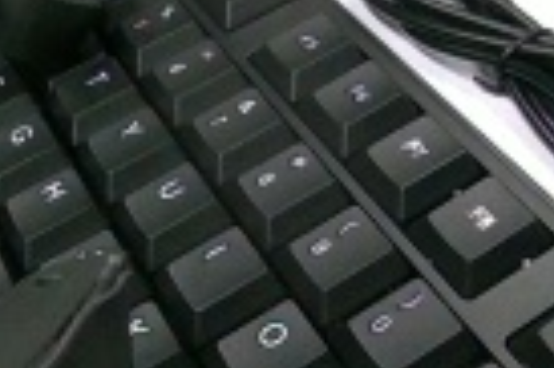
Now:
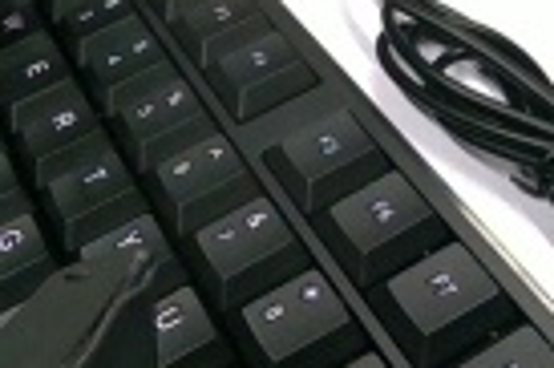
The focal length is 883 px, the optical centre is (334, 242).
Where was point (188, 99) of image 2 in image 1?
[178, 11]
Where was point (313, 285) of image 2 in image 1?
[299, 155]
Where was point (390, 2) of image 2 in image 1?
out of view
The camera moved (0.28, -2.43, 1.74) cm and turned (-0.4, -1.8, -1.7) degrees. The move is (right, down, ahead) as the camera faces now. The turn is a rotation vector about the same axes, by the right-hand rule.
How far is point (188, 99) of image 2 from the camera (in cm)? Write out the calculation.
Match in image 1: (178, 11)
Lens distortion: small
With the camera's turn undone = (178, 11) rotated by (0.4, 1.8, 1.7) degrees = (213, 1)
Shift in y = 1 - 99 = -98 px
Pixels from centre = 1 - 242 = -241 px
Depth = (focal length * move down - pixels from centre * move ahead) / shift = (883 * (-2.43) - (-241) * 1.74) / (-98) = (-2145.69 - (-419.34)) / (-98) = -1726.35 / (-98) = 17.6 cm
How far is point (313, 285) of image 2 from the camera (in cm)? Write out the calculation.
Match in image 1: (299, 155)
Lens distortion: small
With the camera's turn undone = (299, 155) rotated by (0.4, 1.8, 1.7) degrees = (329, 148)
Shift in y = 148 - 285 = -137 px
Pixels from centre = 148 - 242 = -94 px
Depth = (focal length * move down - pixels from centre * move ahead) / shift = (883 * (-2.43) - (-94) * 1.74) / (-137) = (-2145.69 - (-163.56)) / (-137) = -1982.13 / (-137) = 14.5 cm
